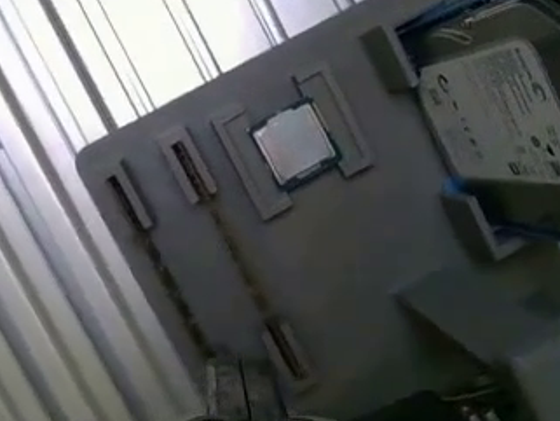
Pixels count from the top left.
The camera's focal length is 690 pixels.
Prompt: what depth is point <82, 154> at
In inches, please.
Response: 13.5

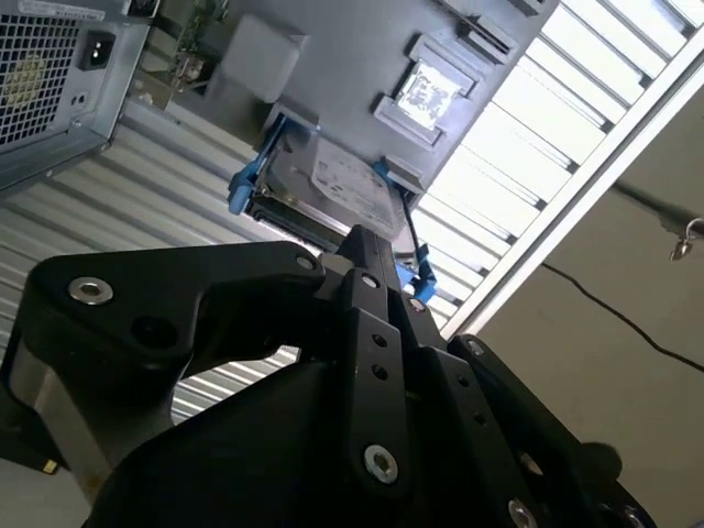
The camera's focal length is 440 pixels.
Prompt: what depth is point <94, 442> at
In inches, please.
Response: 2.4

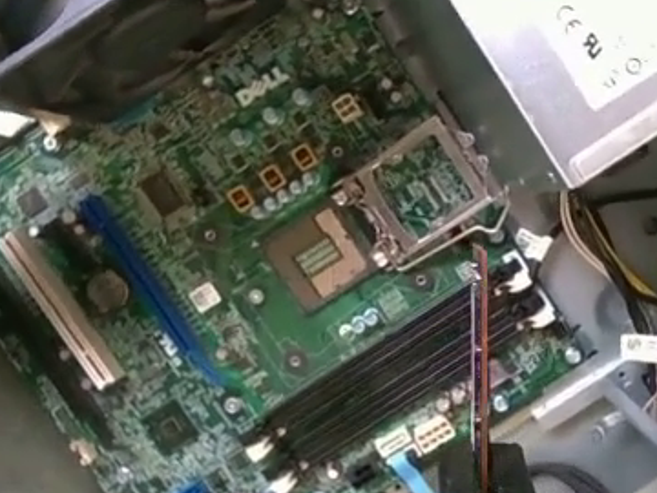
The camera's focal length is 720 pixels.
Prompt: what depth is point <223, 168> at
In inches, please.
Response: 14.4

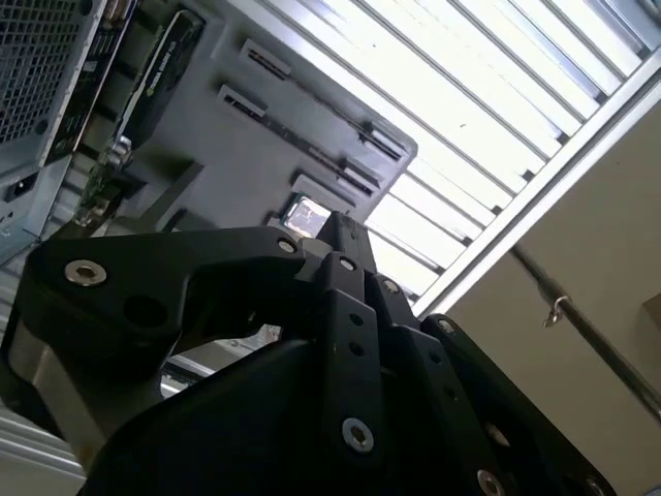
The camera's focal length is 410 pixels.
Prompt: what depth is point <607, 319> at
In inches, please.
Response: 52.2

